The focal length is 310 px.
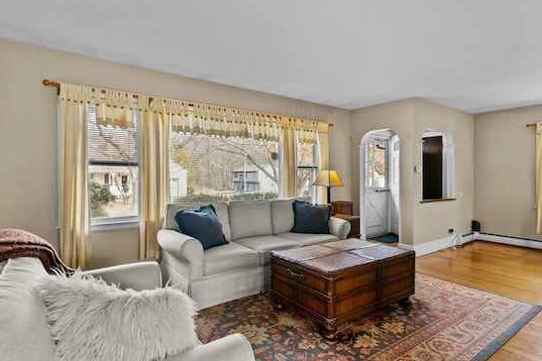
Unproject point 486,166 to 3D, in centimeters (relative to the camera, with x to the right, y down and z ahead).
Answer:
(416, -28, 585)

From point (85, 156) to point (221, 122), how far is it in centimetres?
163

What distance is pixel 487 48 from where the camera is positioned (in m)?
2.89

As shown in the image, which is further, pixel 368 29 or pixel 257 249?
pixel 257 249

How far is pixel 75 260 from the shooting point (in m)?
3.28

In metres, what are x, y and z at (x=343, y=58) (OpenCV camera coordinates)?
(0.77, -1.30, 3.28)

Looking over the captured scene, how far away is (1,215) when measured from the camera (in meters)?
3.04

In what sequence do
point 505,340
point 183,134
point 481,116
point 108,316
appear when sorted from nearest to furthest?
point 108,316, point 505,340, point 183,134, point 481,116

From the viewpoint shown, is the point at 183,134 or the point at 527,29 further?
the point at 183,134

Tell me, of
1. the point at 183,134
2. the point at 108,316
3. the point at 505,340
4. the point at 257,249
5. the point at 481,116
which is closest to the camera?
the point at 108,316

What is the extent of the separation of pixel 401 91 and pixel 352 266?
303cm

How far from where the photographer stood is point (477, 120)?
595cm

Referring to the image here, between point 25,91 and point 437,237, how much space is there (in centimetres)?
589

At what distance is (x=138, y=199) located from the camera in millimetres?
3736

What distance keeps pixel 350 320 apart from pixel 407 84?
3147 millimetres

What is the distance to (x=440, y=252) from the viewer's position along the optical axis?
5063 millimetres

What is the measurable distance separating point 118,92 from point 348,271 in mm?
3020

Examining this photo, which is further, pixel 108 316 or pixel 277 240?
pixel 277 240

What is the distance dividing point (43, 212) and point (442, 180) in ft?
20.0

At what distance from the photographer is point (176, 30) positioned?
2.72 metres

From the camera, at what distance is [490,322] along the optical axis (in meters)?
2.64

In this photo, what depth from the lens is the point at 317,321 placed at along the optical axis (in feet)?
8.14

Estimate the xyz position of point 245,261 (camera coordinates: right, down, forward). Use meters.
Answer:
(-0.25, 0.82, 3.23)
